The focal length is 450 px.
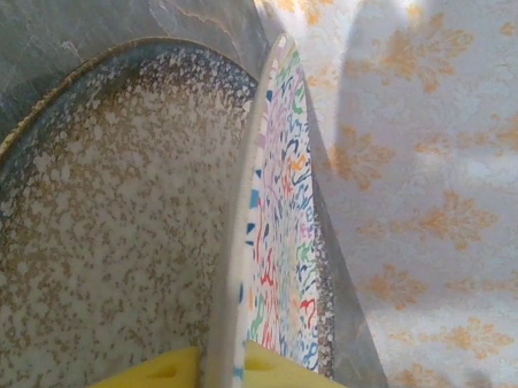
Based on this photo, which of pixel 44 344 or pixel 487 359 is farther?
pixel 487 359

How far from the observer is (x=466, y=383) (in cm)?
48.6

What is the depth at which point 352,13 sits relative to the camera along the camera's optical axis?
1.004 feet

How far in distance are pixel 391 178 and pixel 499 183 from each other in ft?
0.24

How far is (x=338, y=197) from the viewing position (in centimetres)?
39.6

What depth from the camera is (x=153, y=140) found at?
0.19 meters

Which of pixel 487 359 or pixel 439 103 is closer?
pixel 439 103

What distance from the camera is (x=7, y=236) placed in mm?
121

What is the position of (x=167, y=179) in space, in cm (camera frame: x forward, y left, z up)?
(19.3, 4.0, 0.6)

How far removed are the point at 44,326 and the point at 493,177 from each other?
0.32m

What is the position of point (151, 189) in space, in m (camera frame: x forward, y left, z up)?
(0.184, 0.044, 0.002)

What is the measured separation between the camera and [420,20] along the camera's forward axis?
0.30 metres

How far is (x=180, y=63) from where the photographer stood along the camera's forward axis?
0.19 m

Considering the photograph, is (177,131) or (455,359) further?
(455,359)

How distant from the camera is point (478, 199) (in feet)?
1.18

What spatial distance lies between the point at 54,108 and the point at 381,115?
26.2 cm

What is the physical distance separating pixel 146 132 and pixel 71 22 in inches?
2.00
